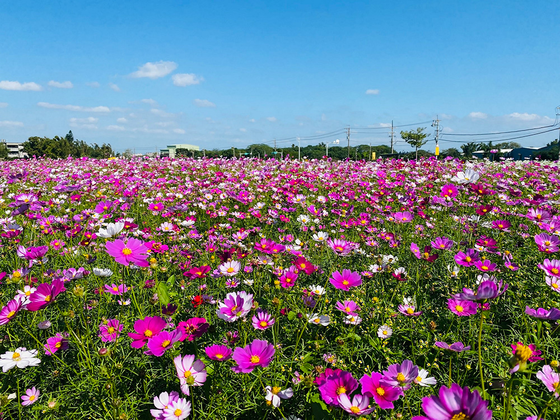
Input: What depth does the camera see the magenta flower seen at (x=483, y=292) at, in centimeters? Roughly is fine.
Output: about 50 centimeters
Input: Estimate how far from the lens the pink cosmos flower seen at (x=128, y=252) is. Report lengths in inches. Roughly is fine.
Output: about 28 inches
